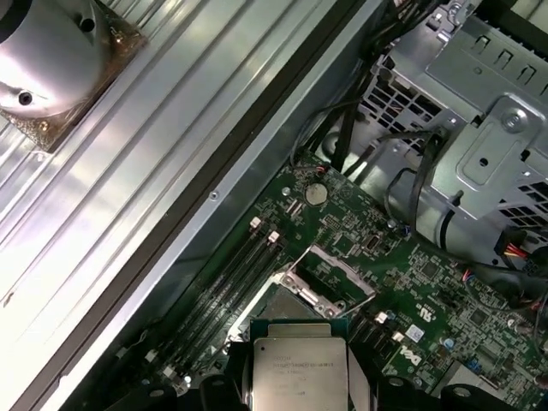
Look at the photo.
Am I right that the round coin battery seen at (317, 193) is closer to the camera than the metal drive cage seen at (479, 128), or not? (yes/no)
no
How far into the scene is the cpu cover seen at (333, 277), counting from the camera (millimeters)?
307 mm
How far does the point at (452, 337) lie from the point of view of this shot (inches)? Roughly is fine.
12 in
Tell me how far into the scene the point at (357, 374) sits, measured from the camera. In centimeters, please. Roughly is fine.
13 cm
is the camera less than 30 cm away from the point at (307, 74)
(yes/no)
yes
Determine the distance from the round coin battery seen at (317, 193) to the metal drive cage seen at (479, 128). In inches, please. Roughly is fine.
5 in
